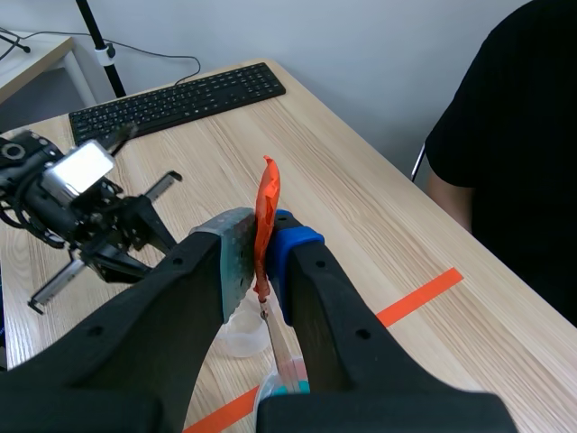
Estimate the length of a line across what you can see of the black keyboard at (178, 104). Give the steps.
True size ≈ 41.7 cm
Edges: (73, 132), (277, 79)
Apparent size = √((277 - 73)² + (132 - 79)²) = 211 px
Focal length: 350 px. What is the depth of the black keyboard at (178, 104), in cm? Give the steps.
Distance = focal length · true size / apparent size = 350 · 41.7 / 211 = 69.2 cm
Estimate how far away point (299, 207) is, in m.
0.554
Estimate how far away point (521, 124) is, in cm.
46.7
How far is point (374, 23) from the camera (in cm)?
75.1
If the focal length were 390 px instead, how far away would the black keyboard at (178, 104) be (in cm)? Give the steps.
Distance = focal length · true size / apparent size = 390 · 41.7 / 211 = 77.1 cm
